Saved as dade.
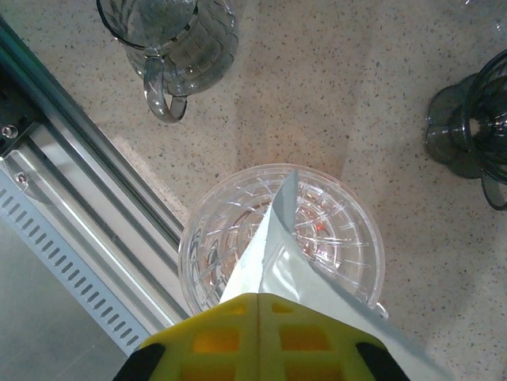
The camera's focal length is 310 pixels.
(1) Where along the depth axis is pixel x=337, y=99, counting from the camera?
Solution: Around 30.6 cm.
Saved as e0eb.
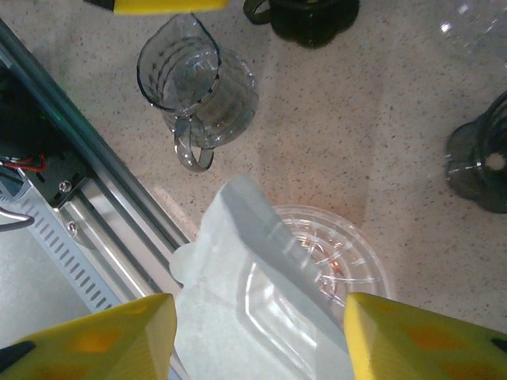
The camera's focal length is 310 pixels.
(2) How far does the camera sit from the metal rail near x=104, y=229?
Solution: Around 37.4 cm.
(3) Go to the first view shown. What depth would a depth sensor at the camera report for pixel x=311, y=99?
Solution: Around 30.8 cm.
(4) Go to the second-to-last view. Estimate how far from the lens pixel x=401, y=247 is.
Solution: Around 31.6 cm.
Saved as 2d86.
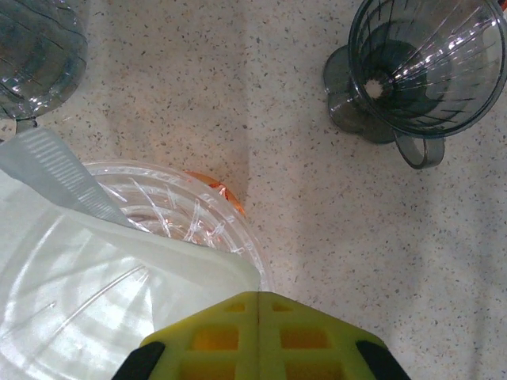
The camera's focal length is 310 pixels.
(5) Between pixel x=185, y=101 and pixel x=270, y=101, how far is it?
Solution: Around 7.2 cm.
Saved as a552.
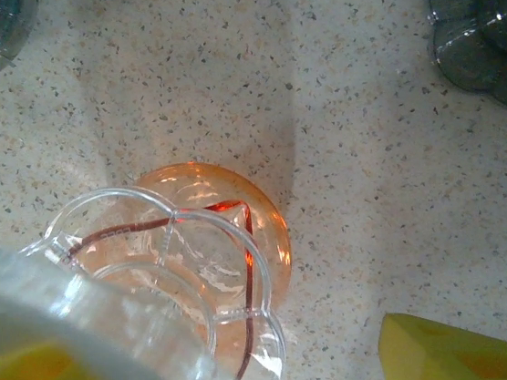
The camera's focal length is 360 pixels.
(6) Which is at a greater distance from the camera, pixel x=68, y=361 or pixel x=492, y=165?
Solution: Pixel x=492, y=165.
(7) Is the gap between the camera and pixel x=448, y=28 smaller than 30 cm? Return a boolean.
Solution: True
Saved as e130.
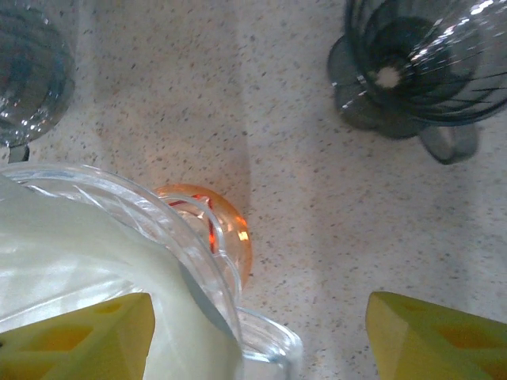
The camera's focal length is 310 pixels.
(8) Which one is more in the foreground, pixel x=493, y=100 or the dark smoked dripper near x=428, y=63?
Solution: Pixel x=493, y=100.
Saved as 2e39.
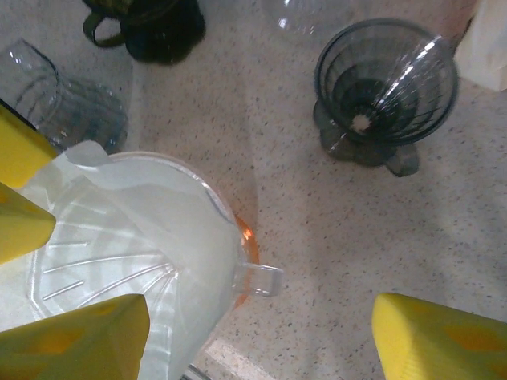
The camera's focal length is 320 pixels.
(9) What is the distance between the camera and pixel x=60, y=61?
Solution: Around 36.8 cm.
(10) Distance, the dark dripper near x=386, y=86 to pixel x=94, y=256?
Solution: Around 26.6 cm.
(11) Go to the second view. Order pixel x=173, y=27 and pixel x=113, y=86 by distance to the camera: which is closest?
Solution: Pixel x=173, y=27.
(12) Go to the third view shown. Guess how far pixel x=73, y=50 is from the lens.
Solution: Around 22.8 cm.
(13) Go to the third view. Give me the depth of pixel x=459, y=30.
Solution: Around 20.6 cm.
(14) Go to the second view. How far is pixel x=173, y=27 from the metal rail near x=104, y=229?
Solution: Around 24.4 cm.
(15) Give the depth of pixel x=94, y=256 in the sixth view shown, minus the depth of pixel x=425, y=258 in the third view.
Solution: -11.4 cm.
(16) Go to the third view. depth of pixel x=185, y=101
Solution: Around 26.2 cm.
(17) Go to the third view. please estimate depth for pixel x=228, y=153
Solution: Around 26.7 cm.
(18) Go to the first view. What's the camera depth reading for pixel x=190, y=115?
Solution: Around 31.8 cm.
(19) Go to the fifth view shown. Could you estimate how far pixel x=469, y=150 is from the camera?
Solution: Around 16.8 cm.
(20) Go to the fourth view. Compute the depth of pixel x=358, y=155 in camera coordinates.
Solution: Around 19.3 cm.
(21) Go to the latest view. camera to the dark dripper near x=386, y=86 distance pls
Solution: Around 28.0 cm.
